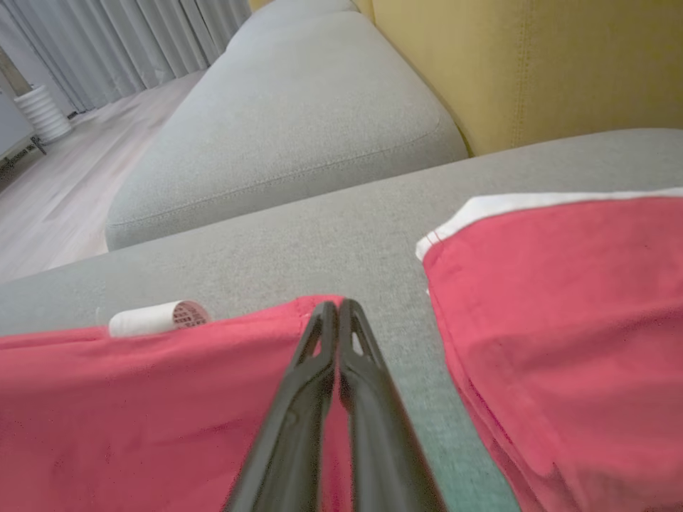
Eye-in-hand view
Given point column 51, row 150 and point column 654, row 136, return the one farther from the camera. Point column 51, row 150
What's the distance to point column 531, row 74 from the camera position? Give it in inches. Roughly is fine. 15 inches
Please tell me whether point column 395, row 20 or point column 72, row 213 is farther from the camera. Point column 72, row 213
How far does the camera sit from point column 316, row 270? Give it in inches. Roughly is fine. 9 inches
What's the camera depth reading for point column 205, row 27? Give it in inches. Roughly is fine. 119 inches
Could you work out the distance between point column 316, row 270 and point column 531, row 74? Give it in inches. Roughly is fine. 13 inches
